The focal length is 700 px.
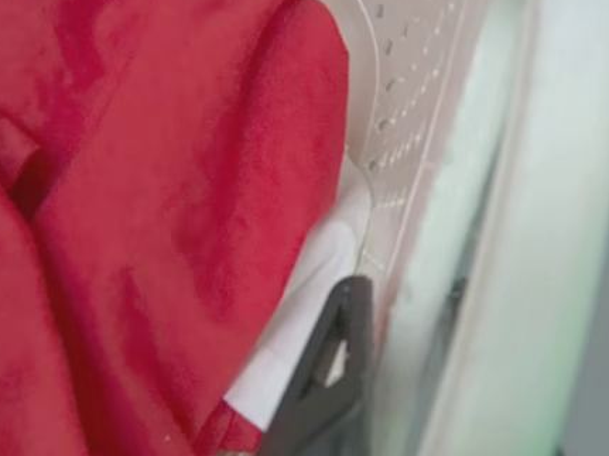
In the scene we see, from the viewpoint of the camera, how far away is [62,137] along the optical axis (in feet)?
0.680

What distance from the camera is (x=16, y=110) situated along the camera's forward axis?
207mm

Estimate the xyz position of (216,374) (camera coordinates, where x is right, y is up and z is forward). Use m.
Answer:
(-0.023, -0.039, 0.190)

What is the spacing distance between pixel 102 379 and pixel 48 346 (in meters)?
0.016

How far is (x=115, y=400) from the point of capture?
190 millimetres

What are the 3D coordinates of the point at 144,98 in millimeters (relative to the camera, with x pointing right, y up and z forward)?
(-42, 35, 195)

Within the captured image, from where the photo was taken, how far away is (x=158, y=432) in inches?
7.41

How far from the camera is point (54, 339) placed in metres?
0.185

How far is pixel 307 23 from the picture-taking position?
20.4cm

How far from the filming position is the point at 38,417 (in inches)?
7.26

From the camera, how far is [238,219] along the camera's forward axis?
0.650 ft

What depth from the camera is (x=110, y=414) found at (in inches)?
7.56

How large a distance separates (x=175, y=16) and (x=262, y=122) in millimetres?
36

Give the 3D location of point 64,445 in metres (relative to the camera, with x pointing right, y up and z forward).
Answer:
(-0.060, -0.055, 0.182)
